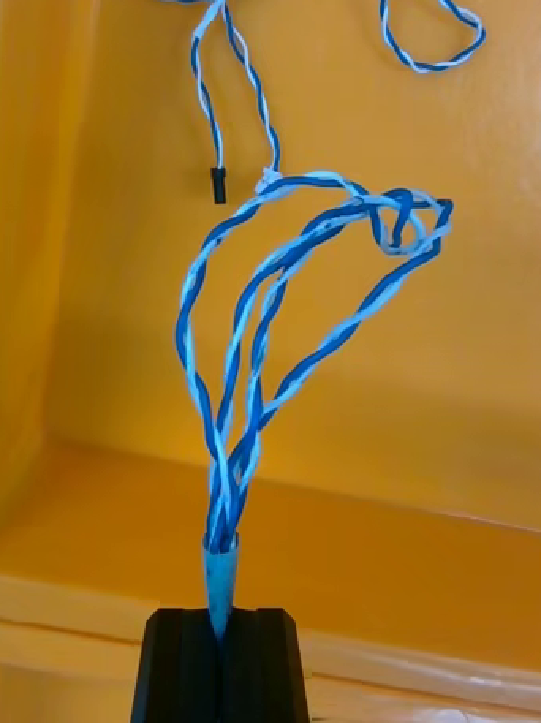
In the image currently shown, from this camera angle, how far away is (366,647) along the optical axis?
18.5 cm

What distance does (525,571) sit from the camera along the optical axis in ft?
0.75

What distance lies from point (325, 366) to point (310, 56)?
9.9 cm

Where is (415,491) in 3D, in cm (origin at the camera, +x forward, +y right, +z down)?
(24.0, 5.3, 4.8)

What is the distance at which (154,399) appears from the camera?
0.22 meters

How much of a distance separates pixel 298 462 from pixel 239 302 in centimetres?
6.6

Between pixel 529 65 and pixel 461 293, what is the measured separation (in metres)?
0.07

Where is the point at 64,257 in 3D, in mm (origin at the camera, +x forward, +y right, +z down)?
(198, -67, -34)

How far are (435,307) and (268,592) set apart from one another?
10.5 cm

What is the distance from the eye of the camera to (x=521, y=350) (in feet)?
0.71

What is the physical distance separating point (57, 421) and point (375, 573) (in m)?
0.12

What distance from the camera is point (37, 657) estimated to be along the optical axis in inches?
7.05

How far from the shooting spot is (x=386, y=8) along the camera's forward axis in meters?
0.17

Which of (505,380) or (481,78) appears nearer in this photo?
(481,78)

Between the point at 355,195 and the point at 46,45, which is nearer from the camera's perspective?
the point at 46,45

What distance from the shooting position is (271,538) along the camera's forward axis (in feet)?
0.69

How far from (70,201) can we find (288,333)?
0.08m

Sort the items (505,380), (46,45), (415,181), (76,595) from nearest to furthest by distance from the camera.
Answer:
1. (46,45)
2. (76,595)
3. (415,181)
4. (505,380)

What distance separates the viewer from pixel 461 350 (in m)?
0.22

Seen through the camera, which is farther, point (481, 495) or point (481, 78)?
point (481, 495)

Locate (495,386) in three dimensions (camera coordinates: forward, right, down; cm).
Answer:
(22.3, 7.8, 0.8)

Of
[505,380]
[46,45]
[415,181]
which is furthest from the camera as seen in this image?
[505,380]

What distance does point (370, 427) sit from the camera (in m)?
0.23
